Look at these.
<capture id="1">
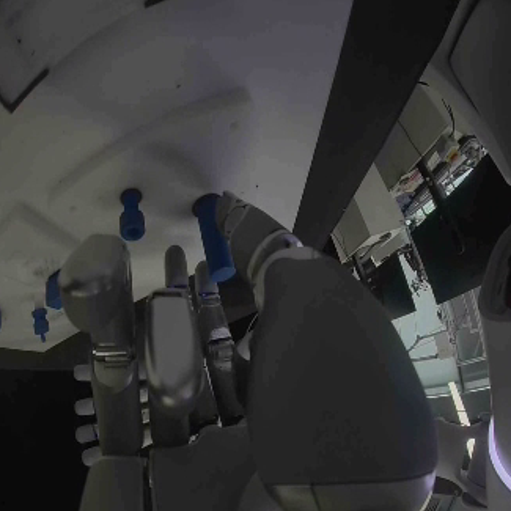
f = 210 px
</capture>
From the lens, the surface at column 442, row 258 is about 83.5 centimetres away.
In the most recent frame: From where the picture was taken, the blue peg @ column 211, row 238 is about 12.4 centimetres away.
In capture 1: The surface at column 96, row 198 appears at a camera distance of 9.6 centimetres.
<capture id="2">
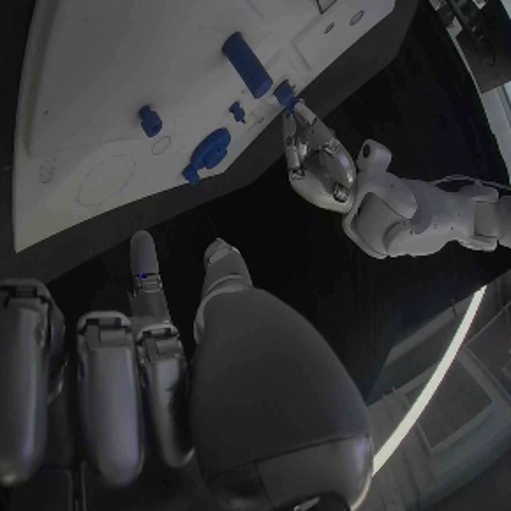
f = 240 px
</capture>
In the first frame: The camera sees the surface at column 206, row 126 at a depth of 9.7 centimetres.
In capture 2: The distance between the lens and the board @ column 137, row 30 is 8.6 centimetres.
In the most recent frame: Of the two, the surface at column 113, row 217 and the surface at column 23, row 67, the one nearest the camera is the surface at column 23, row 67.
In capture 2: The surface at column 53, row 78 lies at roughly 6.7 centimetres from the camera.
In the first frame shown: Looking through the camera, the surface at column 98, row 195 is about 9.5 centimetres away.
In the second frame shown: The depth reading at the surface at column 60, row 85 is 7.3 centimetres.
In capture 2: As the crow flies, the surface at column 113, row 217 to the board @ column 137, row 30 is 22.4 centimetres.
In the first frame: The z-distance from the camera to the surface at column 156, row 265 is 18.2 centimetres.
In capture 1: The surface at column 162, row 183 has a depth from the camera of 11.1 centimetres.
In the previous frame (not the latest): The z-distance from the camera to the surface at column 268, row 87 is 9.7 centimetres.
